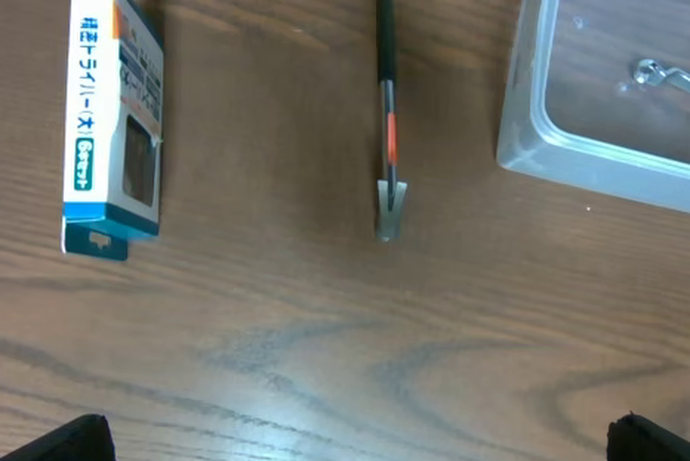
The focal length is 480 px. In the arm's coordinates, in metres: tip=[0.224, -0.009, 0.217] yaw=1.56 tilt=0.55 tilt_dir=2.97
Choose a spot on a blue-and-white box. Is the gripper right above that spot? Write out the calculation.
Blue-and-white box: pixel (114, 61)
Going straight down, the gripper lands at: (343, 347)
Offset right in the image ≈ -0.125 m
Offset up in the image ≈ 0.152 m
Image right, in the arm's axes = (cos(yaw), sin(yaw)) = (cos(1.56), sin(1.56)) = (0.011, 1.000)
Image up, in the arm's axes = (-sin(yaw), cos(yaw)) = (-1.000, 0.011)
Move = offset right × image right + offset up × image up = -0.125 × (0.011, 1.000) + 0.152 × (-1.000, 0.011) = (-0.153, -0.123) m
Target = tip + move = (0.224, -0.009) + (-0.153, -0.123) = (0.071, -0.132) m
Distance to move = √((-0.153)² + (-0.123)²) = 0.196 m
Lined up (within 0.02 m)? 0.196 ≥ 0.02, so no
